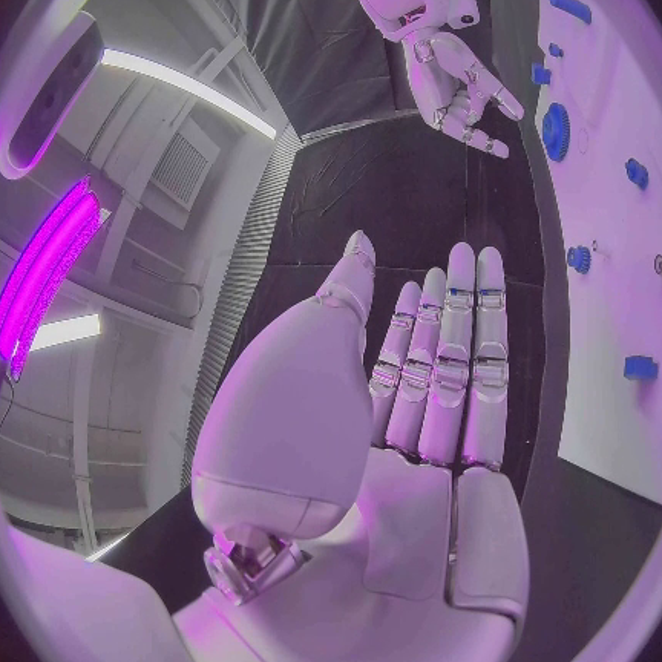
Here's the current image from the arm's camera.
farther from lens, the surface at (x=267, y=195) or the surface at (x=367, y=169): the surface at (x=267, y=195)
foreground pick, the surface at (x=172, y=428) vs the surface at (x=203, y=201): the surface at (x=172, y=428)
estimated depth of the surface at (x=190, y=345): 4.5 feet
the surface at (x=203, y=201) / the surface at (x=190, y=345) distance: 3.3 feet
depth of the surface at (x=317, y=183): 3.5 feet
